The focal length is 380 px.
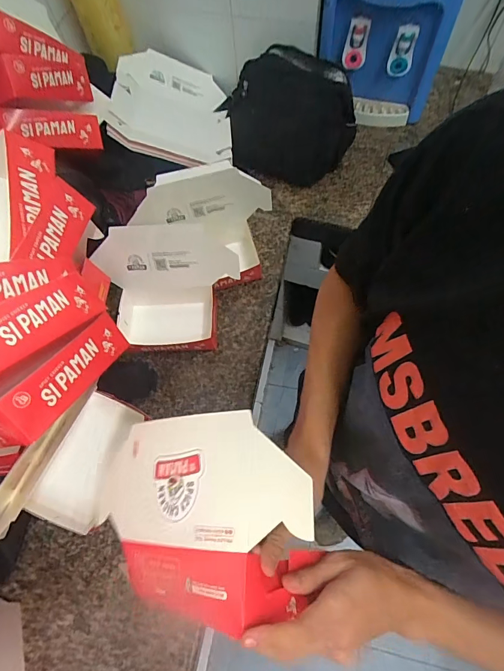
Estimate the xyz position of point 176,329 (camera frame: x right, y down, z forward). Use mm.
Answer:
(-165, -13, 836)

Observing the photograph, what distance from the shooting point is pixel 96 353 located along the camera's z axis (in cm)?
48.8

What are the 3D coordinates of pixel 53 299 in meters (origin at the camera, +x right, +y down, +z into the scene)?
(-0.231, -0.042, 0.443)

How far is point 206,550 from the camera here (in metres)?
0.337

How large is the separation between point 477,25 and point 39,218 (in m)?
1.074

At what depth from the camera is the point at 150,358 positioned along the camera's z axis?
0.735 m

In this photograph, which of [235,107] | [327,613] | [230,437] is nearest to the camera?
[327,613]

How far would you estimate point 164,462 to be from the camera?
402 mm

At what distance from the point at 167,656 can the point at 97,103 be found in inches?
39.75

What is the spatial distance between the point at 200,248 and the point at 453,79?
844 millimetres

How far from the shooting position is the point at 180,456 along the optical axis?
39.3 centimetres

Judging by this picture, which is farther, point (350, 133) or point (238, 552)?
point (350, 133)

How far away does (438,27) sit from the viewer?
75.6 centimetres

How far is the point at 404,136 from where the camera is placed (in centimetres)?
92.2

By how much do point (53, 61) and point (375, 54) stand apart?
0.650m

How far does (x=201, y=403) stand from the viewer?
0.698 meters

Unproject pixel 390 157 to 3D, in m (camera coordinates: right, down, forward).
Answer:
(0.325, -0.417, 0.893)

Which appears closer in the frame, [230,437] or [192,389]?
[230,437]

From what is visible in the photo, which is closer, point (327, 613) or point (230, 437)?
point (327, 613)

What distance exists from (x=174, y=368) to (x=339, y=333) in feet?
1.264

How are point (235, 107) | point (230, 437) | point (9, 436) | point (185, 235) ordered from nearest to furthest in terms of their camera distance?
point (230, 437) → point (9, 436) → point (185, 235) → point (235, 107)

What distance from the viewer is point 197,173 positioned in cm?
89.0

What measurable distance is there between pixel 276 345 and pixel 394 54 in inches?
40.86
